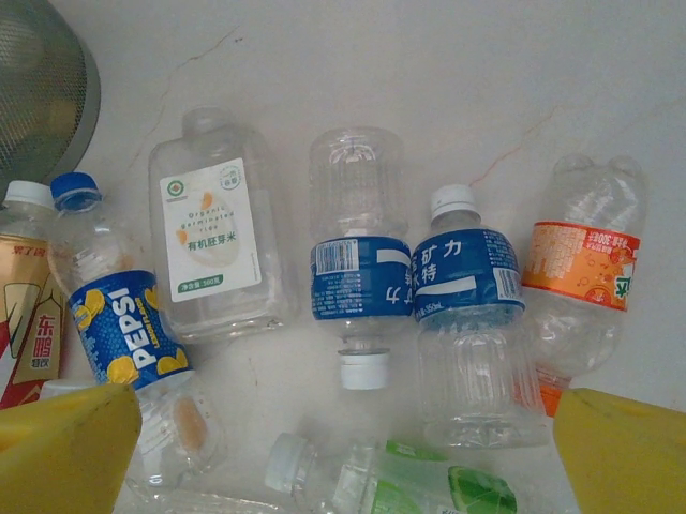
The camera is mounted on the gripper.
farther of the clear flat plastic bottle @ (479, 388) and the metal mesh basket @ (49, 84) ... the metal mesh basket
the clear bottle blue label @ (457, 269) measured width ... 2.4 inches
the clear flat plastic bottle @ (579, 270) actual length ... 5.7 inches
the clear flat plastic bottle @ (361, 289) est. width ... 2.3 inches
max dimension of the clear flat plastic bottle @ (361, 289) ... 6.3 inches
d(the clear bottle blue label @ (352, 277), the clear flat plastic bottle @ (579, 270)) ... 5.0 inches
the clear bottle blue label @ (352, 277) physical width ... 2.3 inches
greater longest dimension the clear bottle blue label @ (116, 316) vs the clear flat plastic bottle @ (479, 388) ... the clear flat plastic bottle
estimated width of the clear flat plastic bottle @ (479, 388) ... 2.3 inches
